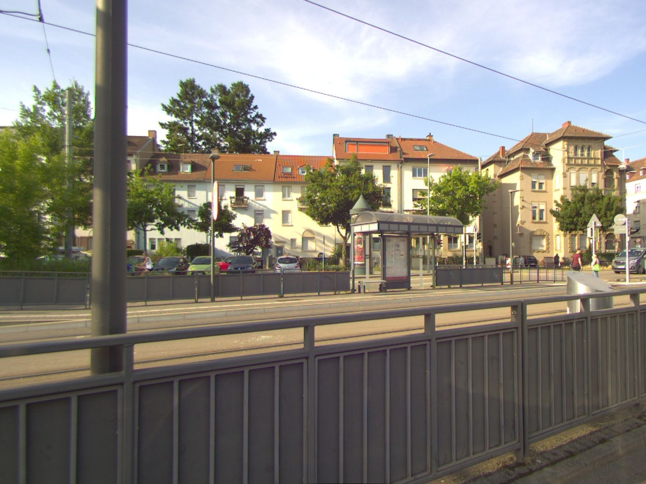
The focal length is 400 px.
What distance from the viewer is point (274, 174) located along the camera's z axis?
48.8m

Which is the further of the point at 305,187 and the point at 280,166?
the point at 280,166

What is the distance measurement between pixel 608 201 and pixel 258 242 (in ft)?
119

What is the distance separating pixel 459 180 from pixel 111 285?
1324 inches

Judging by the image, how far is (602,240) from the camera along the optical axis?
5004 centimetres

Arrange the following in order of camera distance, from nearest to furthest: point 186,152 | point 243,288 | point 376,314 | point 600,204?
1. point 376,314
2. point 243,288
3. point 600,204
4. point 186,152

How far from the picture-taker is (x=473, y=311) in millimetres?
10161

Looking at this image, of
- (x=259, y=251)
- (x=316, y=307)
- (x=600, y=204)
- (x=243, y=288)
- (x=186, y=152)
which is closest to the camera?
(x=316, y=307)

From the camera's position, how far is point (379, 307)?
36.2 ft

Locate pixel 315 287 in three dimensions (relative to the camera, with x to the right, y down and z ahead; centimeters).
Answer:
(-24, 162, 1477)

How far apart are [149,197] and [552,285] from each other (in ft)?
73.9

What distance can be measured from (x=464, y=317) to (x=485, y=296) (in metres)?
5.09

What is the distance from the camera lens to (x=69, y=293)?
11469 mm

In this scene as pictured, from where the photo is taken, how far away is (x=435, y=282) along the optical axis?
17.4 meters

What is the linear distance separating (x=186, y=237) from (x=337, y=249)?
18290 mm

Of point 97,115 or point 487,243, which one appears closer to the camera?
point 97,115

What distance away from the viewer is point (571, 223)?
40828mm

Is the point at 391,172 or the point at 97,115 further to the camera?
the point at 391,172

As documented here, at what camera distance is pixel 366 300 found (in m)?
12.3

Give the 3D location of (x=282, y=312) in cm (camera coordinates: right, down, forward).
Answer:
(-108, 180, 1067)

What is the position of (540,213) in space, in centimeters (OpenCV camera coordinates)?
(2838, -353, 5001)

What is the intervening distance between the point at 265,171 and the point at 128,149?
15.6 metres

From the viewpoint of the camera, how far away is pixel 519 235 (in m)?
49.7
